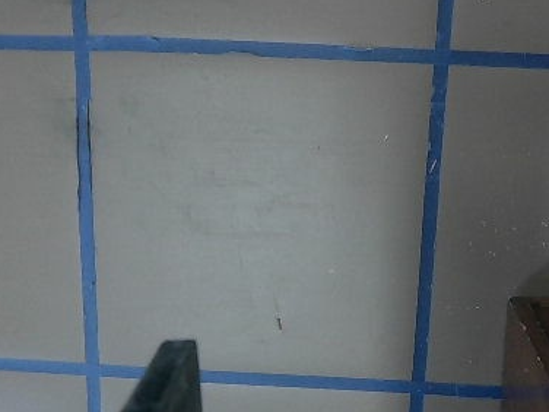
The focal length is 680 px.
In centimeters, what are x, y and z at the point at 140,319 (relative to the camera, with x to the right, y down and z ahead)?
(-9.5, 8.1, 50.9)

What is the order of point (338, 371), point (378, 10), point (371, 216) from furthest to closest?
point (338, 371)
point (371, 216)
point (378, 10)

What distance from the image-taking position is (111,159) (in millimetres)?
483

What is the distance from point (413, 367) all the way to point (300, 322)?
88 millimetres

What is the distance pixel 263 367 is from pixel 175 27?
0.808 feet

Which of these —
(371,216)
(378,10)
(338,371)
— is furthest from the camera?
(338,371)

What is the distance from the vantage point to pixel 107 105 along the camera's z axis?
1.557 ft

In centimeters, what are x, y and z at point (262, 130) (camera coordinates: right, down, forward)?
(-0.8, -5.1, 46.3)

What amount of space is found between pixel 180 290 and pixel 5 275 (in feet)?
0.42

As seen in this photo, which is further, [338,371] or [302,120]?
[338,371]

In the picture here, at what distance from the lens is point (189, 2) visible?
45.0 centimetres

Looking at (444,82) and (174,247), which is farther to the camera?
(174,247)

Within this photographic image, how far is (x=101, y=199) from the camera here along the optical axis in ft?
1.61

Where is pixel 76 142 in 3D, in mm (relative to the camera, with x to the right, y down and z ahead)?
(-134, -44, 484)

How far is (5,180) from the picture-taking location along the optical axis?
0.50 m

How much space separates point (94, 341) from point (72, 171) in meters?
0.12

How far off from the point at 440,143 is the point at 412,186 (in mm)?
34

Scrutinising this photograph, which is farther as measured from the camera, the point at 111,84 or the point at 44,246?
the point at 44,246

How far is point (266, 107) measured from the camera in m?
0.46

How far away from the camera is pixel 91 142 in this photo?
1.583 ft

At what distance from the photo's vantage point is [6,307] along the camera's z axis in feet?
1.71

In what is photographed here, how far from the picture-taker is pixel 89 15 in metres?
0.46

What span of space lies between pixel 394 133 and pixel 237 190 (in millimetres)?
115
